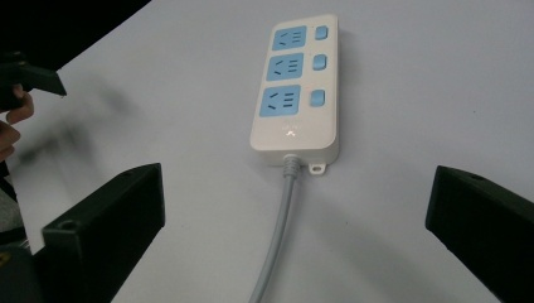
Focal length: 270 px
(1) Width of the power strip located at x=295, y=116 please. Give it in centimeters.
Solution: 7.0
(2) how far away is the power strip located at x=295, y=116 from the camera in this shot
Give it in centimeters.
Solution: 22.8
